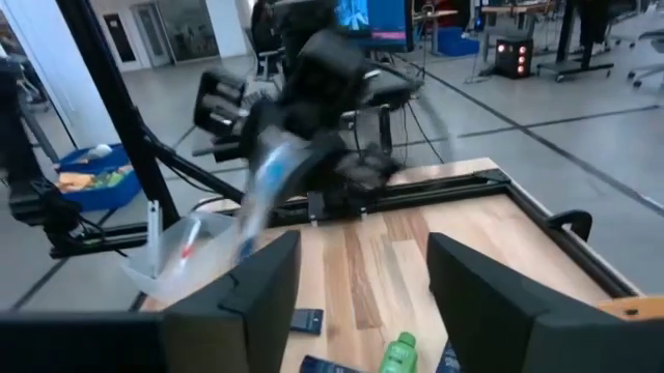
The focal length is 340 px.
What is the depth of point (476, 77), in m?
4.972
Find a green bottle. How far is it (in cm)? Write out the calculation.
Pixel: (392, 357)
Endpoints: (385, 352), (416, 352)
Apparent size = 416 - 385 = 31 px
True size ≈ 3.8 cm
Distance = focal length * true size / apparent size = 340 * 3.8 / 31 = 41.7 cm
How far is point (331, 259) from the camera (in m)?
0.625
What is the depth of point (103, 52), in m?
0.555
